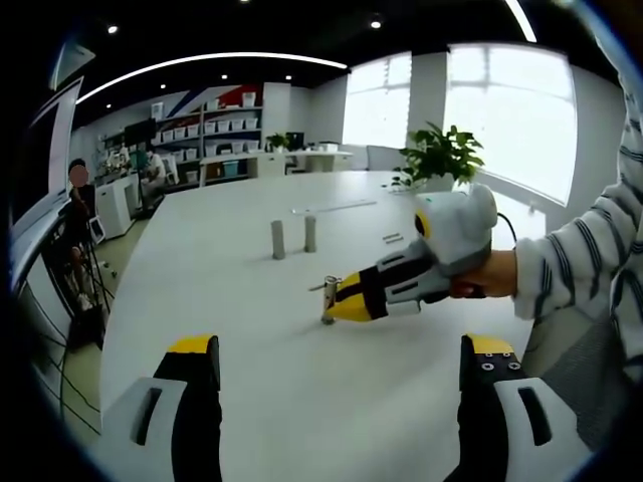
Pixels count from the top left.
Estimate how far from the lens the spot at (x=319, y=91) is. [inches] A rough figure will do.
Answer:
Around 170 inches
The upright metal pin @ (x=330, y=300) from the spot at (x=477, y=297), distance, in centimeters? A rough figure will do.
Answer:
Around 17 centimeters
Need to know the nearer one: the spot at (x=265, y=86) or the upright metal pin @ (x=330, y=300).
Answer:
The upright metal pin @ (x=330, y=300)
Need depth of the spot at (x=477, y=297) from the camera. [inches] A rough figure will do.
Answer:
Around 8 inches
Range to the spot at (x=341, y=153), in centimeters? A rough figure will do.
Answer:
Around 317 centimeters
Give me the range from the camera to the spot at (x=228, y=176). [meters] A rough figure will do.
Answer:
Around 4.16 meters
